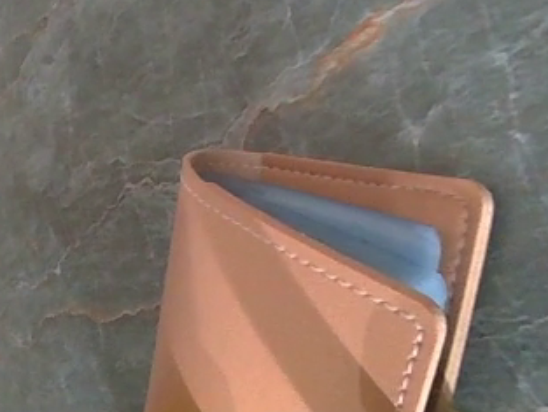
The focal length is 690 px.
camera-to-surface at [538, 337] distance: 11.8 cm.
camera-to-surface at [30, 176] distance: 24.6 cm.
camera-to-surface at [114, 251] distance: 20.8 cm.
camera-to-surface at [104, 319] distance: 21.0 cm.
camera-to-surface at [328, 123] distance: 15.3 cm.
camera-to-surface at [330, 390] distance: 11.6 cm.
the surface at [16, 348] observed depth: 25.0 cm.
